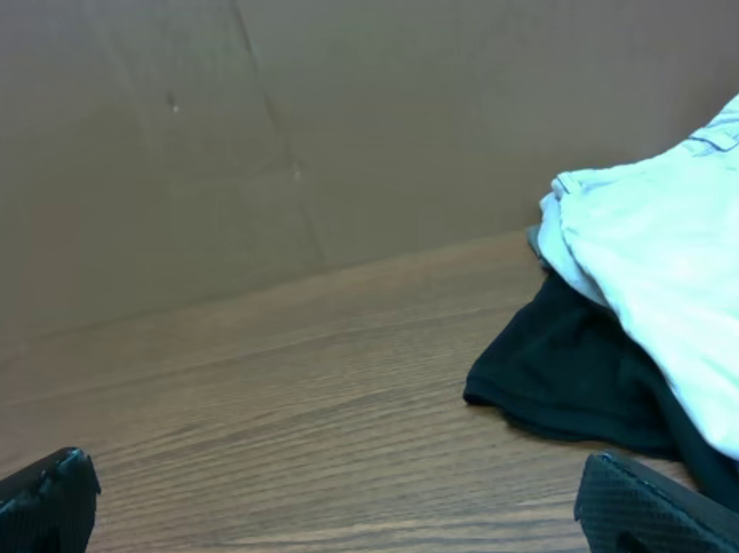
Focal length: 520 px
How far forward, along the gripper's axis, is the black garment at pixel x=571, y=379 from the tips of the jaws?
About 207 millimeters

By how much should the gripper move forward to bring its tips level with the cloth at pixel x=706, y=231?
About 267 millimeters

how far sideways is the cloth at pixel x=706, y=231 from the tool tip
251 millimeters right

Lateral offset direction of the black garment relative to the TCP: left or right?
Right

